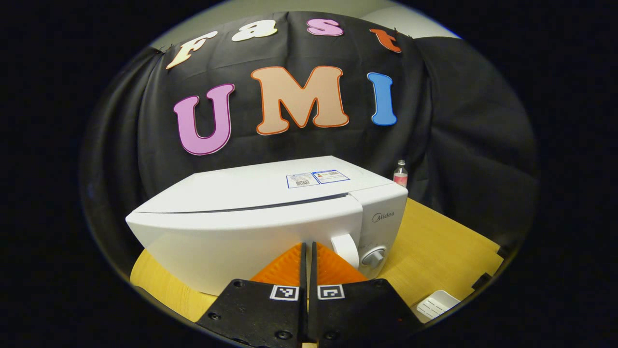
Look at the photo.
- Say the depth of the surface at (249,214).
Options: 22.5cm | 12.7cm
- 12.7cm
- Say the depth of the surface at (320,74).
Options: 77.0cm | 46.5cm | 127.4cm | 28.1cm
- 46.5cm
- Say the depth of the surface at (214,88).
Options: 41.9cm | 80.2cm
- 41.9cm
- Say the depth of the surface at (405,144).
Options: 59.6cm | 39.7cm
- 59.6cm
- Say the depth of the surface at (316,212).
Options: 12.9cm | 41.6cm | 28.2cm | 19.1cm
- 12.9cm
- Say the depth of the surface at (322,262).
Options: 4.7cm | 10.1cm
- 10.1cm
